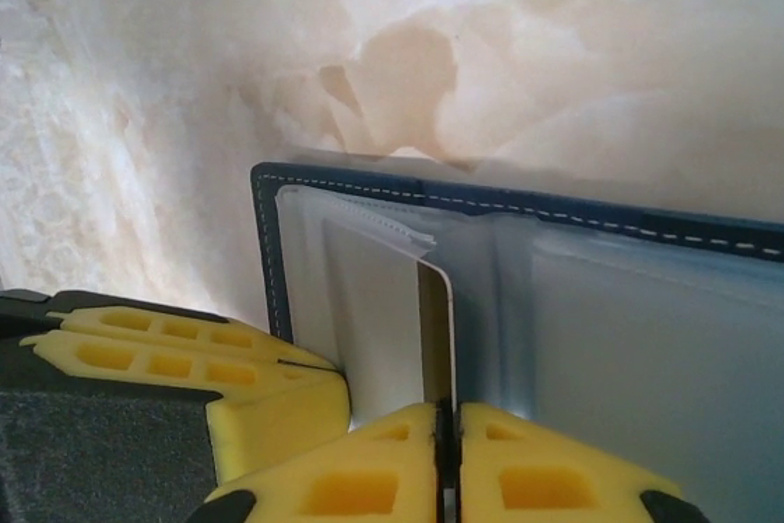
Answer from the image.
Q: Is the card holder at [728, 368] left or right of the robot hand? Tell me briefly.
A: Right, as far as I can tell.
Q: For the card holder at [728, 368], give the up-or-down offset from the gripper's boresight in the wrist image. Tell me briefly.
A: Looks like 0.8 inches up.
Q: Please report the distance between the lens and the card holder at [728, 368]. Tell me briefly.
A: The depth is 3.1 inches.
